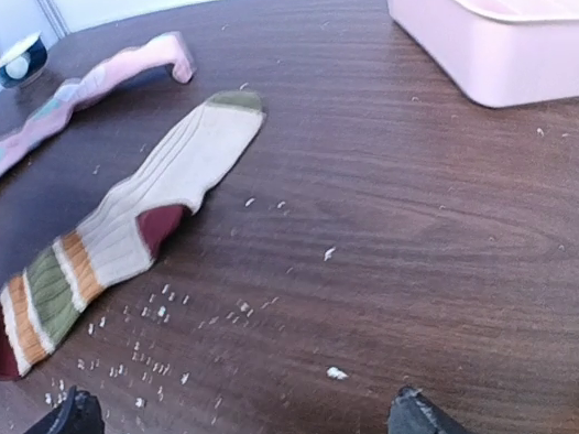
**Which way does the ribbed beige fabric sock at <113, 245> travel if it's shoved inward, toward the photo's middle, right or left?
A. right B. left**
A

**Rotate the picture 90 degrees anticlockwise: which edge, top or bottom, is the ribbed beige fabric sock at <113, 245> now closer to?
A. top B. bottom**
B

